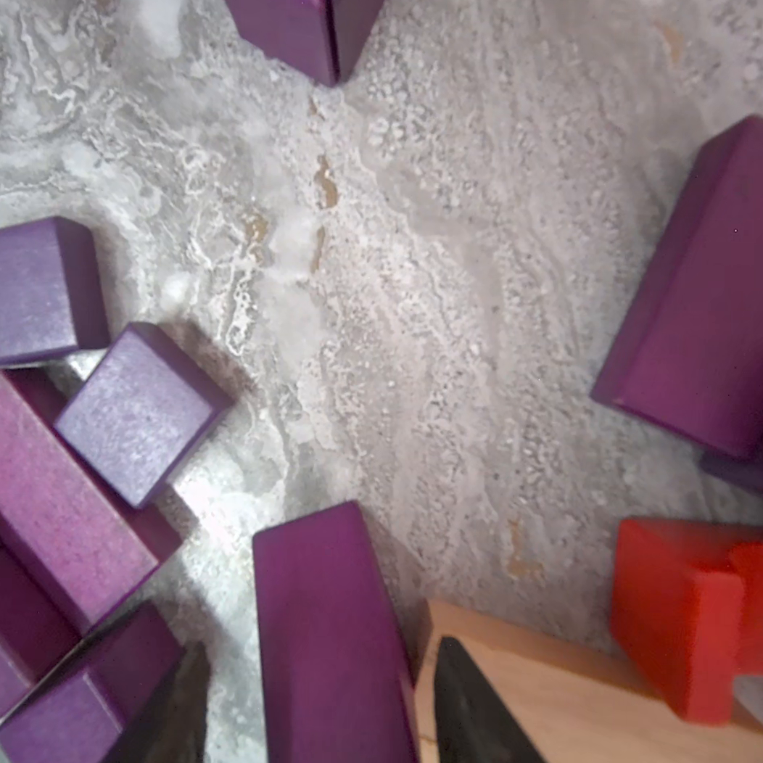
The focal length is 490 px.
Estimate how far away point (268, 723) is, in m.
0.100
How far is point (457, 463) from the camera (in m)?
0.121
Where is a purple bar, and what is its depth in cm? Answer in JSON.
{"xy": [64, 729], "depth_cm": 10.6}
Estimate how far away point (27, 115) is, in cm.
12.7
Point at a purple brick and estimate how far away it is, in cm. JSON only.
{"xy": [335, 668], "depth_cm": 10.2}
